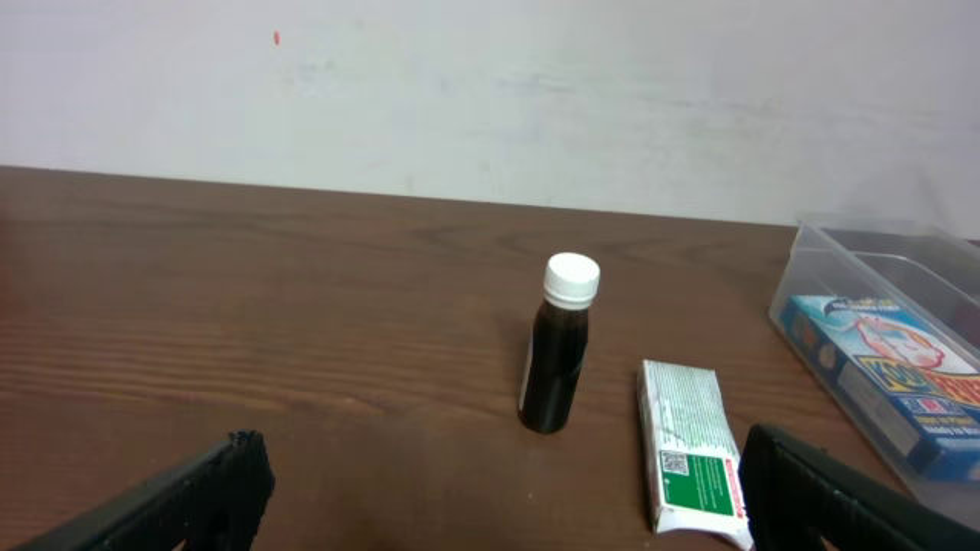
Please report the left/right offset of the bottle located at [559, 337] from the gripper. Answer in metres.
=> 0.037m to the right.
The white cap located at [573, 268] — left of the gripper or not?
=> no
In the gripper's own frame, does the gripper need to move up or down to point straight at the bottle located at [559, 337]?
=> Down.
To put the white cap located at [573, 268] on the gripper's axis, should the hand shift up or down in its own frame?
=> Down.
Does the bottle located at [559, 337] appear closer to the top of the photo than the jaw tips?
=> Yes.
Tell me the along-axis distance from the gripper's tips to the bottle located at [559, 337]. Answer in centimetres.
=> 16.7cm.
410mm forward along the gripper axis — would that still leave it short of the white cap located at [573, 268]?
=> no
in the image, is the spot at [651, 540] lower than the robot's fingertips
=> Yes.
